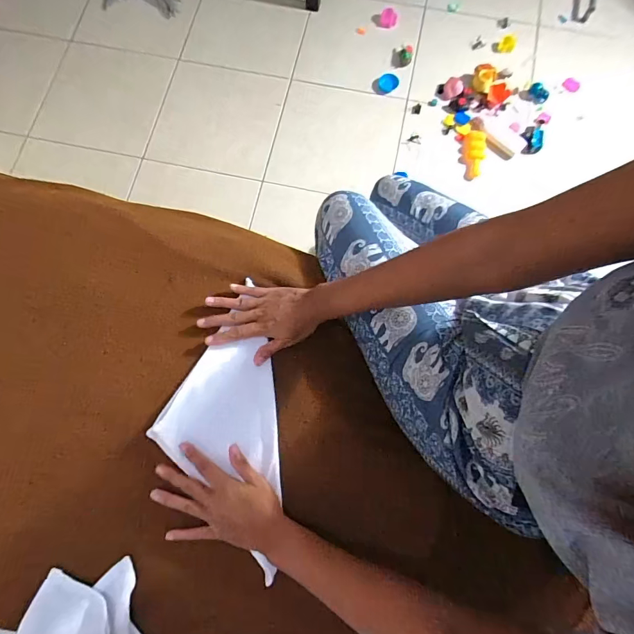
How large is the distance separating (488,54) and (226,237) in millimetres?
1395

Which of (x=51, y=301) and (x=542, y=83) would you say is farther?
(x=542, y=83)

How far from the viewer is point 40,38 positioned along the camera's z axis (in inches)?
54.05

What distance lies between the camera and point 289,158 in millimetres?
1252

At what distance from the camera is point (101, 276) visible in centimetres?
55.2

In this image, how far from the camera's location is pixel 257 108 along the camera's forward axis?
4.306 feet

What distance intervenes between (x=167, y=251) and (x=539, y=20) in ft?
5.63

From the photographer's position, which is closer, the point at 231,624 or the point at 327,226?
the point at 231,624

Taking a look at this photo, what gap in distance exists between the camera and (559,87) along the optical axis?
1386 millimetres

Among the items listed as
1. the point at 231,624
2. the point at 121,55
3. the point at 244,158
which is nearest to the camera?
the point at 231,624

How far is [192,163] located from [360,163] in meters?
0.54

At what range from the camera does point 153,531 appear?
1.553 feet

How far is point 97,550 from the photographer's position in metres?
0.47

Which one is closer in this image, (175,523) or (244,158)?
(175,523)

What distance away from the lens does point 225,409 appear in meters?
0.51

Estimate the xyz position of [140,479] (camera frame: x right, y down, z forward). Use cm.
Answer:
(-21.8, 20.0, 48.5)

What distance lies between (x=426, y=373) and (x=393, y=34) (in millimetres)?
1531

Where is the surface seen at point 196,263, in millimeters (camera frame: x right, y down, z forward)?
(-173, -77, 566)

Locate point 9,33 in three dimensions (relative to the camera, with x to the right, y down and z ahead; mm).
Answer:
(-1046, -963, 1336)

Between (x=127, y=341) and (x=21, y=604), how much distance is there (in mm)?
322

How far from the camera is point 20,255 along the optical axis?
0.56 m

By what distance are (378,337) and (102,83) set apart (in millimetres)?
1586

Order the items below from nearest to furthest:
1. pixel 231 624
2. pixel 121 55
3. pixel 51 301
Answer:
pixel 231 624
pixel 51 301
pixel 121 55
